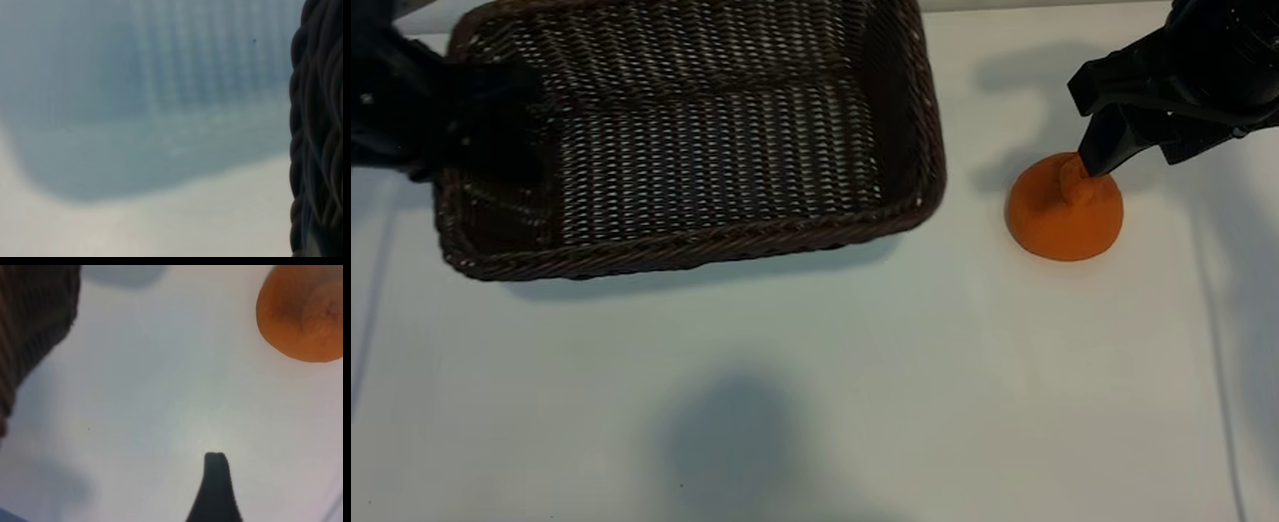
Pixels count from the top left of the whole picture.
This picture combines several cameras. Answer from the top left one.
> Tell me if the spot at <259, 18> is nearer to the camera than 55 cm. Answer in JSON.
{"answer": true}
> For the log: distance between the spot at <37, 211> and the spot at <187, 85>? Give it in cm. Answer in JSON.
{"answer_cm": 10.9}
> What's the depth of the spot at <102, 143> in this frame? Give it in cm. Answer in JSON.
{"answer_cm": 22.5}
> Give me the range from the camera to the spot at <187, 85>. Give it in cm. Answer in JSON.
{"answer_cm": 23.8}
> The spot at <37, 211> — depth? Give it in cm. Answer in JSON.
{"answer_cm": 21.9}
> Say the depth of the spot at <159, 181>. Give it in cm. Answer in JSON.
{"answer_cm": 24.6}
> I'd like the distance from the camera to the spot at <80, 112>. Give it in cm. Answer in JSON.
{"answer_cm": 21.5}
